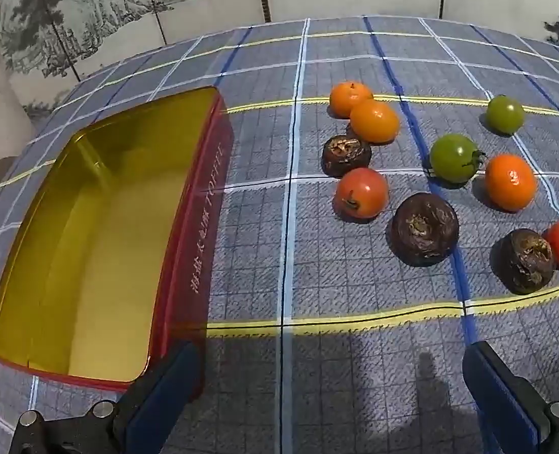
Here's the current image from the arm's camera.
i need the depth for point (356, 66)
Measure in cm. 33.1 cm
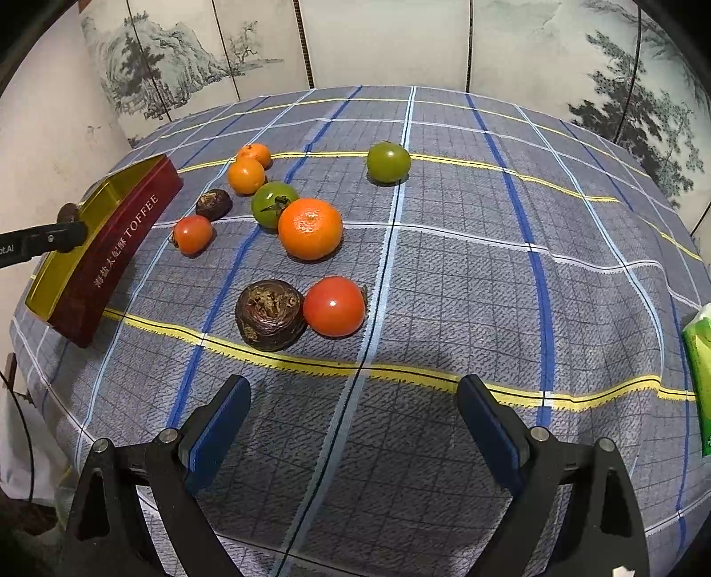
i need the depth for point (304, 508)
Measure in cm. 10.1 cm
